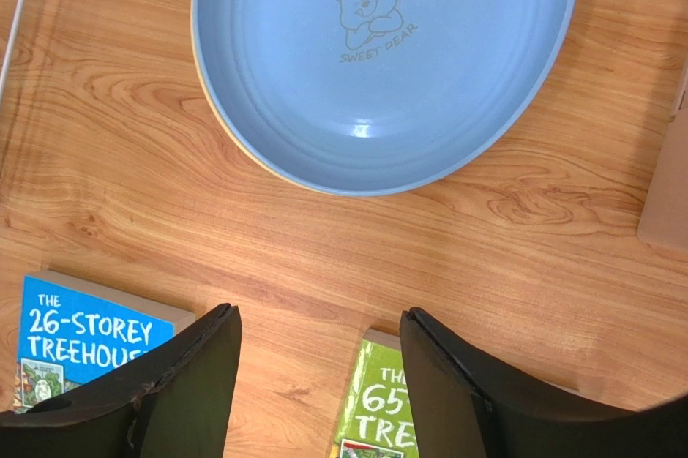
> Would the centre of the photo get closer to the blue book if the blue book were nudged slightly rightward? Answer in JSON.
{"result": "yes"}
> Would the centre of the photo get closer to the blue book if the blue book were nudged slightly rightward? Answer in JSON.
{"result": "yes"}
